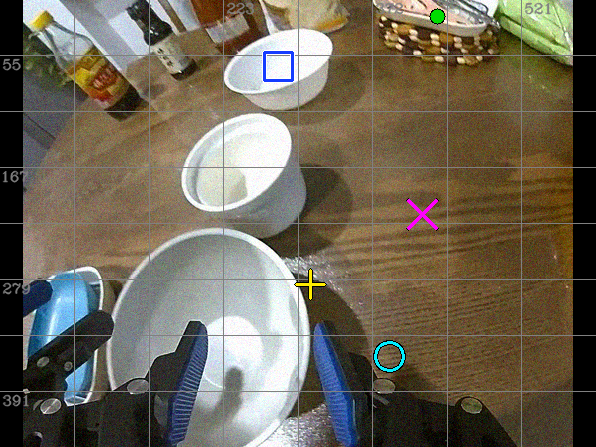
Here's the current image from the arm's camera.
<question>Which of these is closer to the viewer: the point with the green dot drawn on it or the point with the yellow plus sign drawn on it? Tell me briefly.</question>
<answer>Looks like the point with the yellow plus sign drawn on it.</answer>
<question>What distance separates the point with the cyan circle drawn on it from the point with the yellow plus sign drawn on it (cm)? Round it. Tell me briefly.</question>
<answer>Best guess: 7 cm.</answer>
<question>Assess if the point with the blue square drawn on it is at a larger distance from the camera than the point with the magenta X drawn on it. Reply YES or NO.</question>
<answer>YES</answer>
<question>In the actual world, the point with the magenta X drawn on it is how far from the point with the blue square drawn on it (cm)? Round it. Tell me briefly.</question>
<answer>Estimated: 24 cm.</answer>
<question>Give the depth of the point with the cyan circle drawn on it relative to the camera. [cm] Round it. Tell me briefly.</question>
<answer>The camera is 17 cm from the point with the cyan circle drawn on it.</answer>
